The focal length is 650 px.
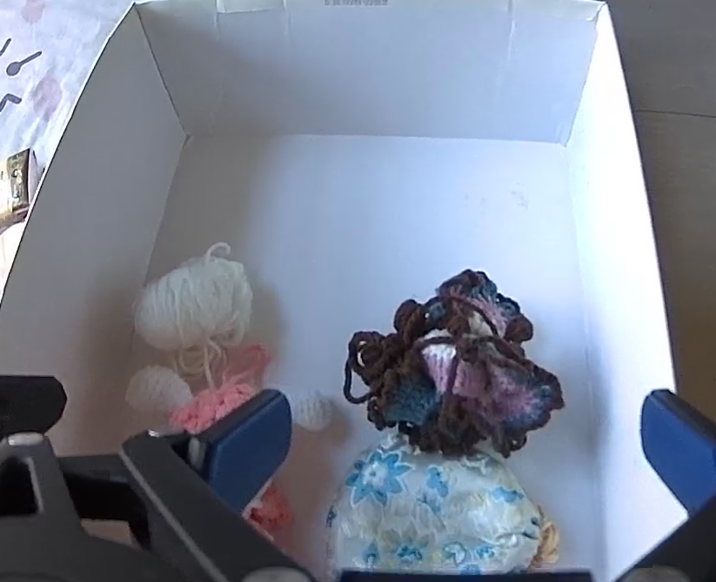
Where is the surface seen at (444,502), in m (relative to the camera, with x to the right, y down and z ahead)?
(0.035, 0.094, 0.274)

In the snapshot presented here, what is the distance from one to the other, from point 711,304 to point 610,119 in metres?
0.304

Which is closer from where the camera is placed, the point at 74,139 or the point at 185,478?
the point at 185,478

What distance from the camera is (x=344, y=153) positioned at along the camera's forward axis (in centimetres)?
39.8

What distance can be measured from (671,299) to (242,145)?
1.217 feet

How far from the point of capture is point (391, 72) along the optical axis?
0.354 m

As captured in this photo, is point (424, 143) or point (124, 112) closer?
point (124, 112)

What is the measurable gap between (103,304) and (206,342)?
0.063 meters

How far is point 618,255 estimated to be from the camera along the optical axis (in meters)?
0.265

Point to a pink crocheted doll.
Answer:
(205, 405)

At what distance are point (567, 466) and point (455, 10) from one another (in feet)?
0.783

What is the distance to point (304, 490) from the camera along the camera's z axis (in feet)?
1.003

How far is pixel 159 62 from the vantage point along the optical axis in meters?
0.359

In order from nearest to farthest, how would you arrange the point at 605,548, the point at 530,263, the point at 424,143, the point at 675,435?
the point at 675,435
the point at 605,548
the point at 530,263
the point at 424,143

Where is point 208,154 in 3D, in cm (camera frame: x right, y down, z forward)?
(-9.9, -8.6, 40.9)

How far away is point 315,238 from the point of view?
1.226ft

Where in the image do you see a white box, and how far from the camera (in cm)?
[371, 1], 31.2 cm

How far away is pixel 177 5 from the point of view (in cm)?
32.1

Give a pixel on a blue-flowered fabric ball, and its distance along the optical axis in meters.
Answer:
(432, 514), 0.274 meters

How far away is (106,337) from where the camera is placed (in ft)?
1.083
